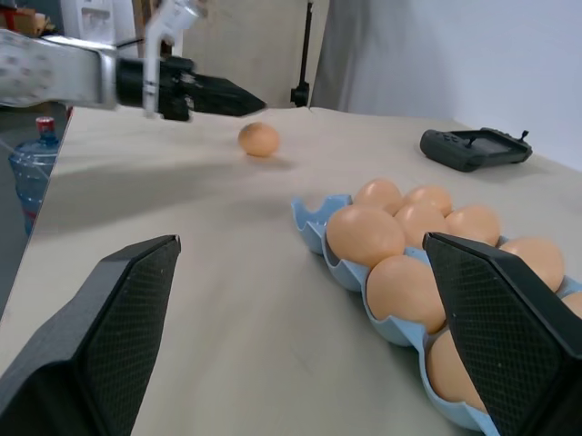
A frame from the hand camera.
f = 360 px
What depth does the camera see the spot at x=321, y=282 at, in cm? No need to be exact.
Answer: Looks like 26 centimeters.
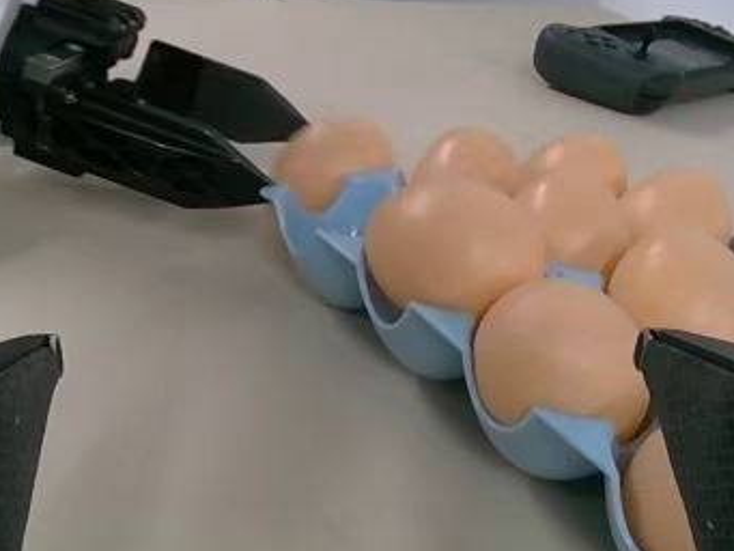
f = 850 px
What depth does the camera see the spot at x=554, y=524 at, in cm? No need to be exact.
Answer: Looks like 22 centimeters.
